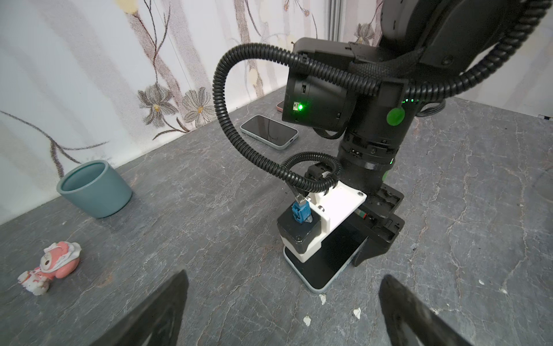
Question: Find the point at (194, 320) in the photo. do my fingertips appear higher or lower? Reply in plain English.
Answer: The fingertips are higher in the photo.

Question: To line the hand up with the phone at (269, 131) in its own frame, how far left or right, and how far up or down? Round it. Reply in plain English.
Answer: To line the gripper up with the phone at (269, 131) in its own frame, it should move 3 centimeters to the left and 5 centimeters down.

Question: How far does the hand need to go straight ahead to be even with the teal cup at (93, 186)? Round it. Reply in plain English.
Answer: 22 centimeters.

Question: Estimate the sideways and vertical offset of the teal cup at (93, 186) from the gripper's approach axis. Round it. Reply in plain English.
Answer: It's 31 centimeters to the left and 8 centimeters down.

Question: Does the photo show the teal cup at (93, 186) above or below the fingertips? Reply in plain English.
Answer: The teal cup at (93, 186) appears above the fingertips in the photo.

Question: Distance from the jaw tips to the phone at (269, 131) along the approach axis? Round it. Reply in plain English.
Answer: Estimated 41 centimeters.

